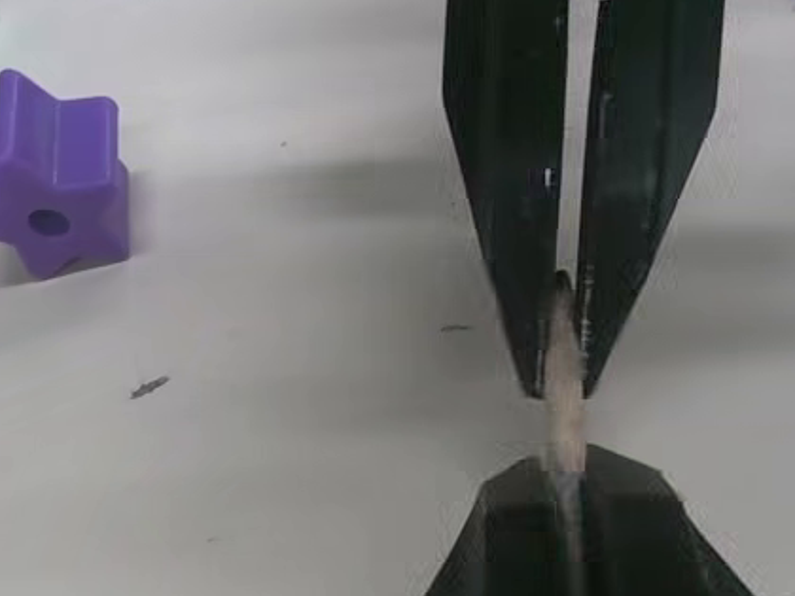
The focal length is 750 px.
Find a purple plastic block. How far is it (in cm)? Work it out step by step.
Pixel: (40, 173)
Opposite edges: (36, 276), (55, 98)
Size in the image = √((55 - 36)² + (276 - 98)²) = 179 px
Physical size ≈ 3.9 cm
Distance = focal length · physical size / size in the image = 750 · 3.9 / 179 = 16.3 cm
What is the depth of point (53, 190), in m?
0.15
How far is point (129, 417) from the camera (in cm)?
14.7
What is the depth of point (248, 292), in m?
0.16
